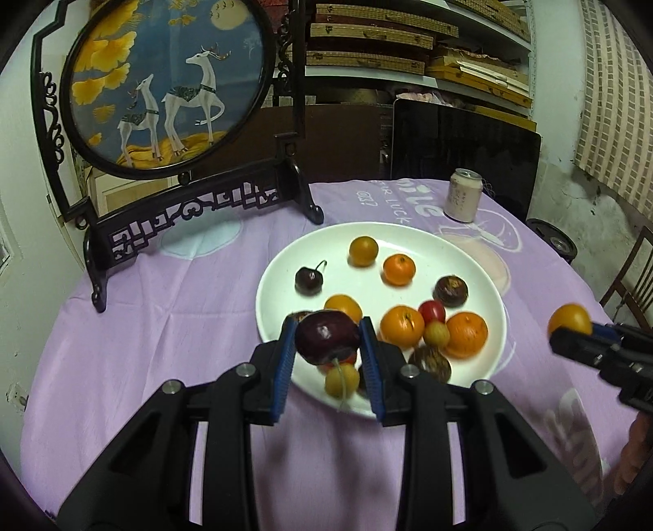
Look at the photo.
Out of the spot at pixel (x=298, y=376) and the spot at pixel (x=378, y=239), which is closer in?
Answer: spot at pixel (x=298, y=376)
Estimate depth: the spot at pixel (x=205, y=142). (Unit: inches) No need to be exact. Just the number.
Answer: 12
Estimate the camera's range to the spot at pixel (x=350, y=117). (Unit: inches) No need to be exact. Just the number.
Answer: 36
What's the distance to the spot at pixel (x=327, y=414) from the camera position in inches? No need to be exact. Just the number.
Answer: 7
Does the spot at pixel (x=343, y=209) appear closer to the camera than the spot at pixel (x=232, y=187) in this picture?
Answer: no
